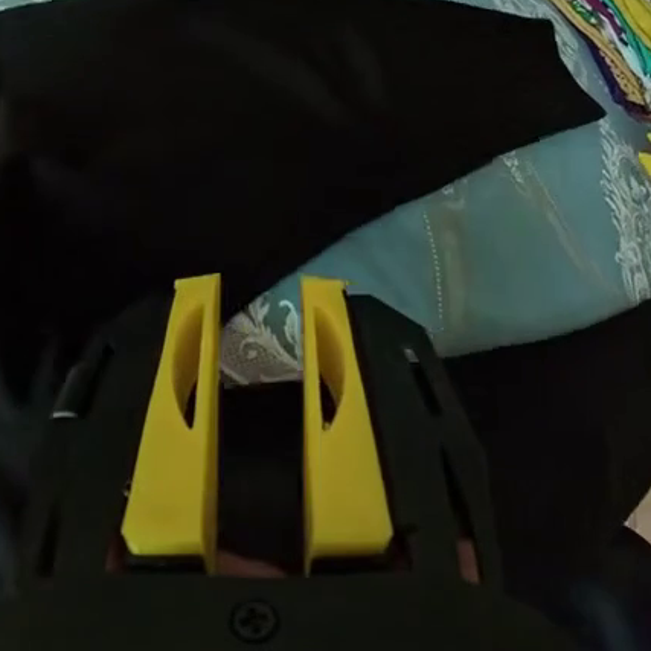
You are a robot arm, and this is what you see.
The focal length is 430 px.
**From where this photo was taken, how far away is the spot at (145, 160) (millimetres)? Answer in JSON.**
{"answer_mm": 364}

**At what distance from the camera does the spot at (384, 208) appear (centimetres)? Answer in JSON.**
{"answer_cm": 48.4}

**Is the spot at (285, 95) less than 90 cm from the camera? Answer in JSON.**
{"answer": true}

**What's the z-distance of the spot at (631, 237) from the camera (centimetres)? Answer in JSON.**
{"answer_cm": 76.6}

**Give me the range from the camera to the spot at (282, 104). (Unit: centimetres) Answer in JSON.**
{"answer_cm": 45.0}

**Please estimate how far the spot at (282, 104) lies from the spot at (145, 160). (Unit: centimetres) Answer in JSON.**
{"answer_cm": 18.0}

